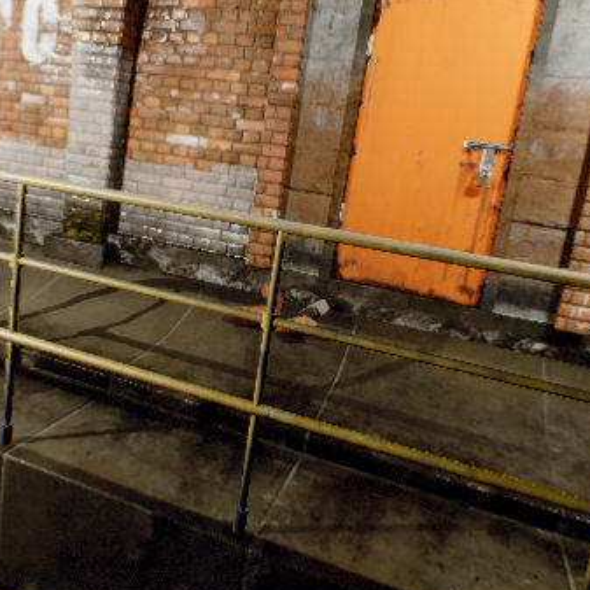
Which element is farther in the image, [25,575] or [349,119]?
[349,119]

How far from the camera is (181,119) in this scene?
14.8ft

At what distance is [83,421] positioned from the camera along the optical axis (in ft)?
10.0

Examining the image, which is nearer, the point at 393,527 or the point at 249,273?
the point at 393,527

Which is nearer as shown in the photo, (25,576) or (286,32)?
(25,576)

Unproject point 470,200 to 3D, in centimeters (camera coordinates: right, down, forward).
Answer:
(121, -68, 398)

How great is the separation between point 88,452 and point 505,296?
2876mm

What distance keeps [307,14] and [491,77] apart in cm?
137

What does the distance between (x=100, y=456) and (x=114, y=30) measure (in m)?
3.35

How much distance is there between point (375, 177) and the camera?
162 inches

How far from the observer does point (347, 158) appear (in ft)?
13.4

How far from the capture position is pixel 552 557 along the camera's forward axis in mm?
2667

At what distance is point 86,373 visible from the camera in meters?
3.46

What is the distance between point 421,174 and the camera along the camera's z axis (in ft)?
13.2

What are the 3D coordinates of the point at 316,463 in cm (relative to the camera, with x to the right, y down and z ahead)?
(10, 87, 307)

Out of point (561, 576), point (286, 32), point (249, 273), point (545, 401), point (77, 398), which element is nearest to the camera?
point (561, 576)

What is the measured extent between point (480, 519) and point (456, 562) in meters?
0.41

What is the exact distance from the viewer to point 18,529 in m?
2.69

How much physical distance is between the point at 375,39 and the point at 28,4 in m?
3.19

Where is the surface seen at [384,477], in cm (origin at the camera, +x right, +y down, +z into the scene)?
(45, 93, 304)

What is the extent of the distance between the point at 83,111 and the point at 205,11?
1.33 meters

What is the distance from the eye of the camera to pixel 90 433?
295cm

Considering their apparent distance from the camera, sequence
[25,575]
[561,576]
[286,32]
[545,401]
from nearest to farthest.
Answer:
[561,576] < [25,575] < [545,401] < [286,32]
